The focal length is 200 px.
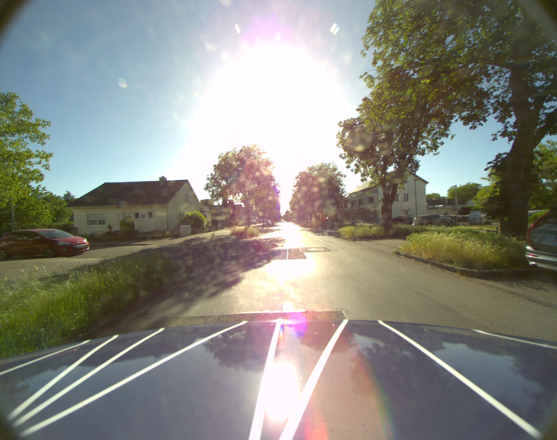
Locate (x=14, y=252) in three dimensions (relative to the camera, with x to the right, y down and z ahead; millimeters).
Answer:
(-13455, 1538, 9935)

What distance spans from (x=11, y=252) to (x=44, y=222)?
19.9 metres

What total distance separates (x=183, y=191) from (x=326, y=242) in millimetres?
20325

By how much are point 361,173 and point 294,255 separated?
12612 mm

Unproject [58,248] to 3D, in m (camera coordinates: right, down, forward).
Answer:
(-11.33, 1.33, 10.01)

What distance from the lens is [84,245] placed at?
11.1 meters

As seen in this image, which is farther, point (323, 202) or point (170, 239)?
point (323, 202)

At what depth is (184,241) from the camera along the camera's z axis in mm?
16685

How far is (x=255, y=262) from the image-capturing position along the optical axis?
754cm

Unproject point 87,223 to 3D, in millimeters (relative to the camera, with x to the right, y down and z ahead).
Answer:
(-21517, 183, 21879)

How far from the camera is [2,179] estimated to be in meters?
9.07

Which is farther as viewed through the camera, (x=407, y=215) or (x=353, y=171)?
(x=407, y=215)

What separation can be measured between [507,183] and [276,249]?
8.94 m

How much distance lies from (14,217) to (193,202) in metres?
15.4

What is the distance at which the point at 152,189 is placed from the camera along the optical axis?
2410cm

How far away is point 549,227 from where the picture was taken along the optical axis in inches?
150

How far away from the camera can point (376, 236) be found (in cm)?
1341

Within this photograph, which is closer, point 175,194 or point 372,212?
point 175,194

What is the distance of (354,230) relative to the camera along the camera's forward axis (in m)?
13.9

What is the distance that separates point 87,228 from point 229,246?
20446mm

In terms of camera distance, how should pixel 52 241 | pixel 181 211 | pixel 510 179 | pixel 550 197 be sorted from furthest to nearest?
pixel 550 197
pixel 181 211
pixel 52 241
pixel 510 179

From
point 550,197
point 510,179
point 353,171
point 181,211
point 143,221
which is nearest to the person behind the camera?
point 510,179

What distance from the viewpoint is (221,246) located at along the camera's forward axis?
12.8 metres
